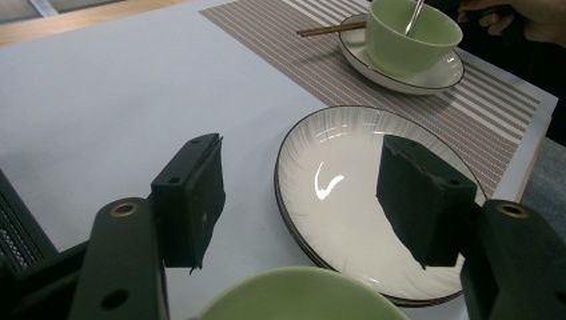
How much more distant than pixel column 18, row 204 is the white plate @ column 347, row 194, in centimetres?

7.1 cm

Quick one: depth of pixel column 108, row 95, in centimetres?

29.8 cm

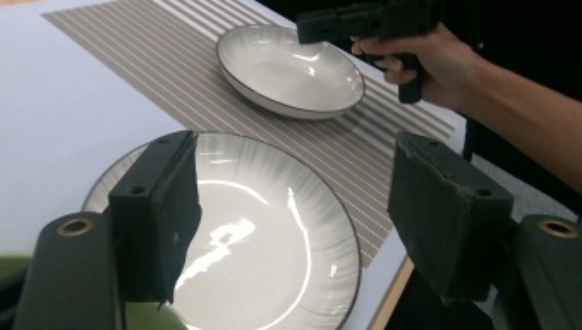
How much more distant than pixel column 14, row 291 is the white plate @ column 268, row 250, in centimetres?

20.8 cm

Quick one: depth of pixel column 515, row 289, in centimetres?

7.2 cm

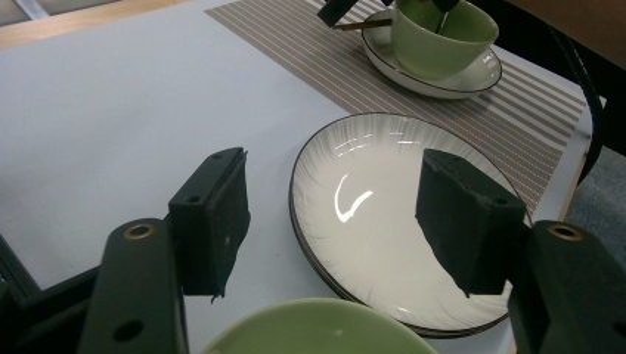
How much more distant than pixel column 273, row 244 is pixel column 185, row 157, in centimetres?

3.6 cm

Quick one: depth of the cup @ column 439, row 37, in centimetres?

32.8 cm

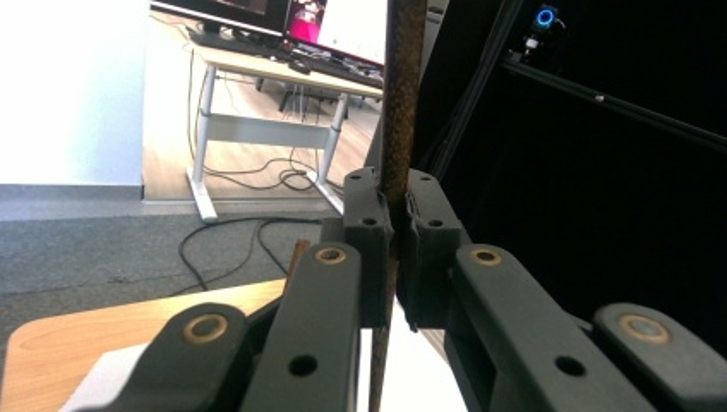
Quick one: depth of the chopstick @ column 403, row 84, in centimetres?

8.2 cm

